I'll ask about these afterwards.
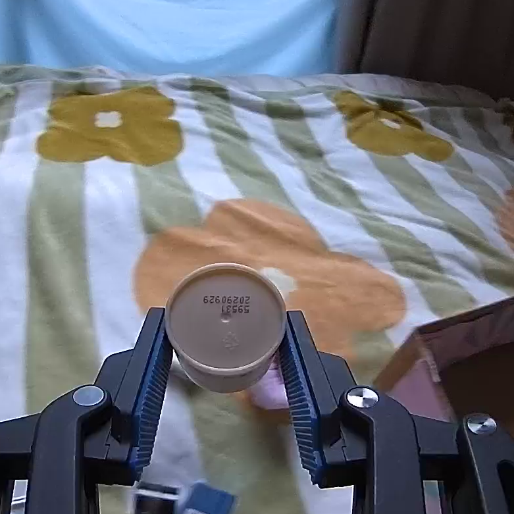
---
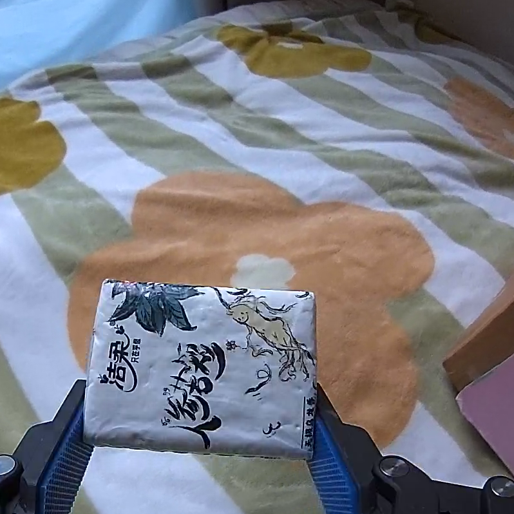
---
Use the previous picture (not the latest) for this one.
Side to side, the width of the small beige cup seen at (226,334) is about 34mm.
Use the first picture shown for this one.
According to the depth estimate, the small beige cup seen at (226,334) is 110mm from the camera.
